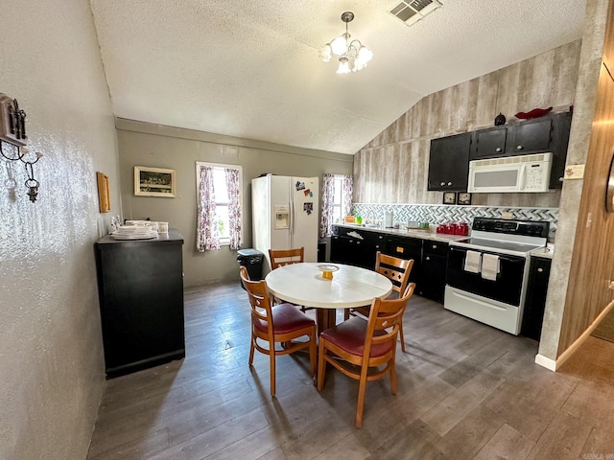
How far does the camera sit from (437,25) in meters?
2.65

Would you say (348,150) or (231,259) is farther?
(348,150)

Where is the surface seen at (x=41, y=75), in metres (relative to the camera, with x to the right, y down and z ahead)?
(-1.11, -0.65, 1.08)

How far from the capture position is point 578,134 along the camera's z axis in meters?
2.01

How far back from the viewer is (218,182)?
4.27 m

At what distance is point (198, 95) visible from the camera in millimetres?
3299

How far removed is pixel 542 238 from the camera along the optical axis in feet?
9.70

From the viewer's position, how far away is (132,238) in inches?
83.0

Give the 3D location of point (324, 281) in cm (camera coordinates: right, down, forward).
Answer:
(15, 43, 215)

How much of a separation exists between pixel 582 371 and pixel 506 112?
301cm

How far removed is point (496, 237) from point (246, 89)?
149 inches

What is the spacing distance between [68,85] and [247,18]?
1.74 metres

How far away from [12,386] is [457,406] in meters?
2.32

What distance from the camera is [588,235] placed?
2.29m

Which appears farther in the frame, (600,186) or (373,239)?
(373,239)

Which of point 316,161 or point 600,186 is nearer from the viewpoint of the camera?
point 600,186

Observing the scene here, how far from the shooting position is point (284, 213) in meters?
4.12

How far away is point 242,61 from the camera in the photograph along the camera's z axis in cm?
294

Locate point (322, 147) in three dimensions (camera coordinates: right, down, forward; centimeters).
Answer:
(31, -165, 513)

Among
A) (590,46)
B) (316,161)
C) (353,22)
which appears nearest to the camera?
(590,46)

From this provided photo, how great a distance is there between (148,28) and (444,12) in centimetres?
282

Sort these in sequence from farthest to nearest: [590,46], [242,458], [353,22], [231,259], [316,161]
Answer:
[316,161], [231,259], [353,22], [590,46], [242,458]

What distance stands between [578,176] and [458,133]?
6.83 ft
